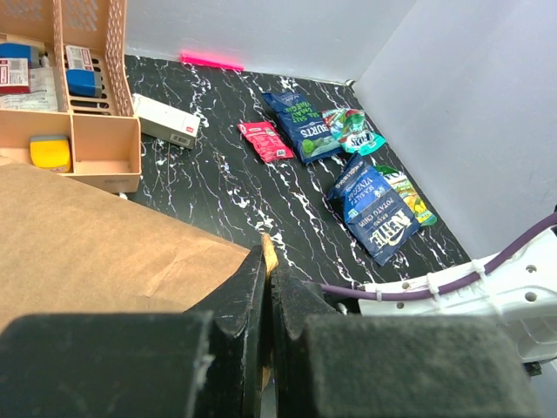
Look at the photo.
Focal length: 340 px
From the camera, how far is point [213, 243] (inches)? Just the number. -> 10.0
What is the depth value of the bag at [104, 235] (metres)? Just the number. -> 0.242
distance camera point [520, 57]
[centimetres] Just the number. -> 71.3
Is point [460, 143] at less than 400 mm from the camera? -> Nope.
